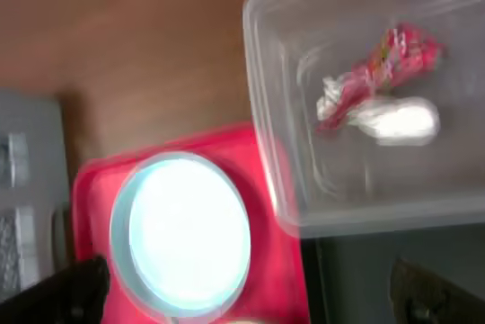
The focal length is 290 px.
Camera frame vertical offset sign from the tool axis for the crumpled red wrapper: up
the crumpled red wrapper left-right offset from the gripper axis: 4.9 inches right
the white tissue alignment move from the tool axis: 5.0 inches right / 0.1 inches up
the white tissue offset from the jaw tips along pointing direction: 6.4 inches
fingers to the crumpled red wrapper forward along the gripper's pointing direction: 8.1 inches
